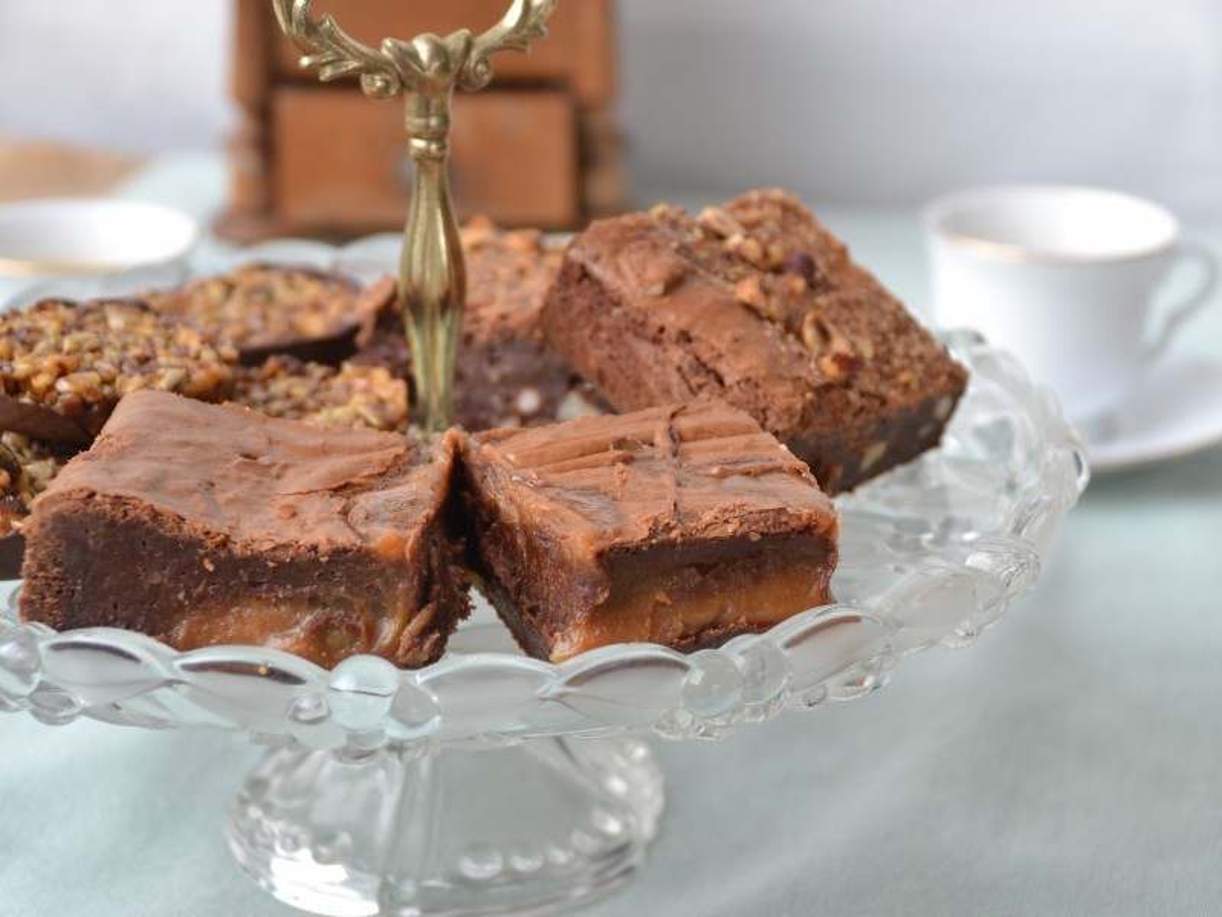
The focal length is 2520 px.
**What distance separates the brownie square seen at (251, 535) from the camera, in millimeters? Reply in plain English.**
In camera coordinates, the brownie square seen at (251, 535) has a depth of 367 mm.

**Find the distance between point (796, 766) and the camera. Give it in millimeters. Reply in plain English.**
The estimated depth of point (796, 766) from the camera is 471 mm.

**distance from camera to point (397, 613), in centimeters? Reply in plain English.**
Point (397, 613) appears at a camera distance of 37.3 cm.

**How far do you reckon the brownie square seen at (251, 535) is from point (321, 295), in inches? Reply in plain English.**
The vector from the brownie square seen at (251, 535) to point (321, 295) has a length of 5.6 in.

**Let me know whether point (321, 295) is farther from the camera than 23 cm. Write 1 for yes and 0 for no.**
1

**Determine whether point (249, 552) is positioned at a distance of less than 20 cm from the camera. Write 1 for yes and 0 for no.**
0

